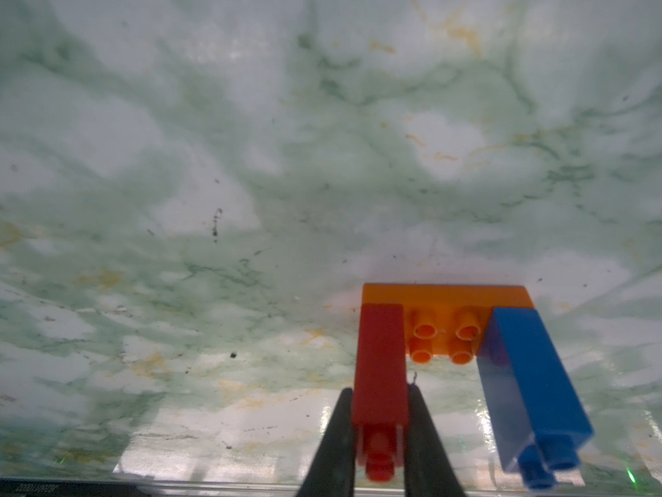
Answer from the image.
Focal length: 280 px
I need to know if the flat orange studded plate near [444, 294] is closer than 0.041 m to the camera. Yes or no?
no
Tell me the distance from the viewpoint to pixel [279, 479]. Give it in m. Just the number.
0.265
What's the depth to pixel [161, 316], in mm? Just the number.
137
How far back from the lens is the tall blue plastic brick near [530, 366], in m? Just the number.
0.074
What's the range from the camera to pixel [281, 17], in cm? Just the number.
6.4
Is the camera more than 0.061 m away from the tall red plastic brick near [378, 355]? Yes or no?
yes
